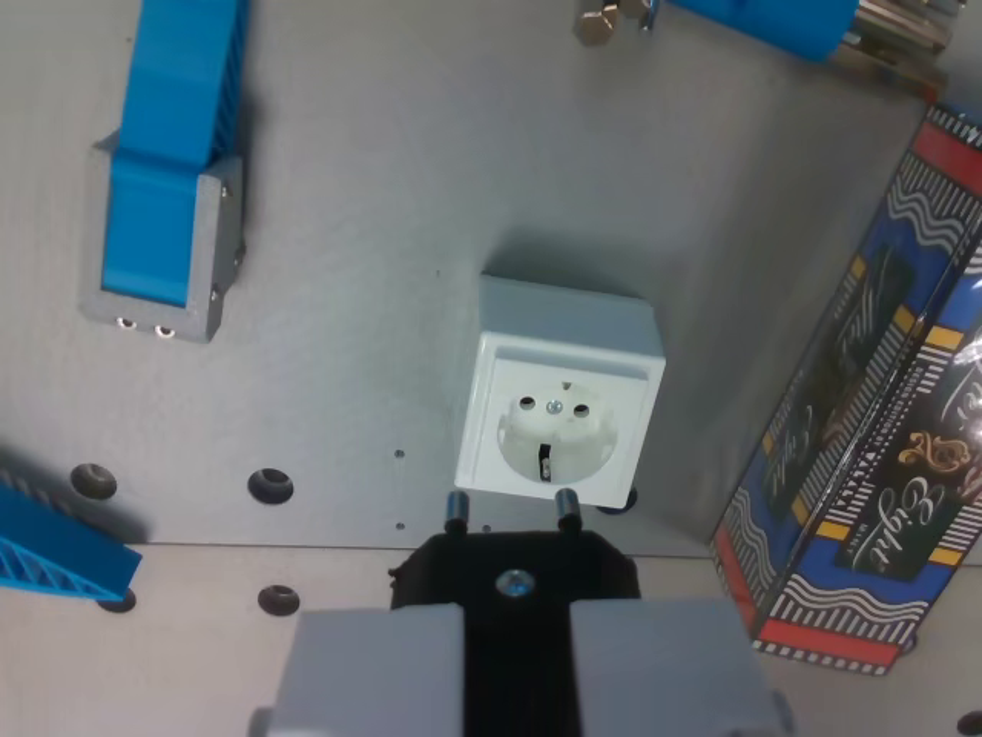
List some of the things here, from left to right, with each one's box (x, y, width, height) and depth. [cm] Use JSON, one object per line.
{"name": "blue plastic part", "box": [0, 484, 141, 118], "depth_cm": 35.6}
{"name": "blue and gray connector", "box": [80, 0, 169, 342], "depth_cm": 28.6}
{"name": "blue plastic part", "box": [103, 0, 146, 307], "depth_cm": 27.5}
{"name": "white power socket", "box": [456, 276, 210, 232], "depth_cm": 30.0}
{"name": "blue patterned box", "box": [712, 106, 270, 570], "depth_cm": 30.8}

